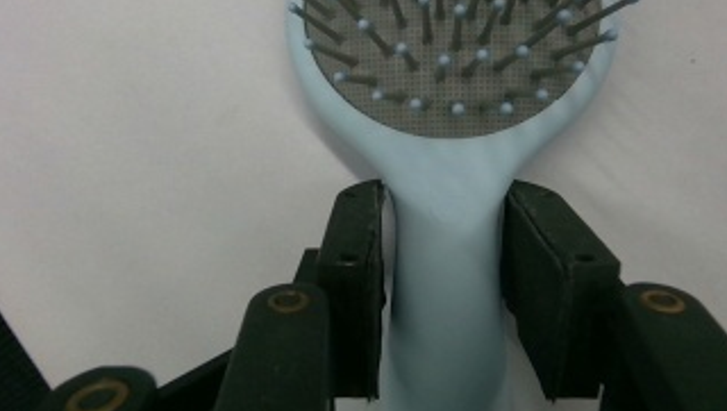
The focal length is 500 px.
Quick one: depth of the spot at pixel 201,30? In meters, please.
0.130
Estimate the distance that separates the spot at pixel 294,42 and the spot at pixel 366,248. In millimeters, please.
45
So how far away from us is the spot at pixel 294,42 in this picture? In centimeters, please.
9.6
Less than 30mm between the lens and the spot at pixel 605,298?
nope
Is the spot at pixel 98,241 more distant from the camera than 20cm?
nope
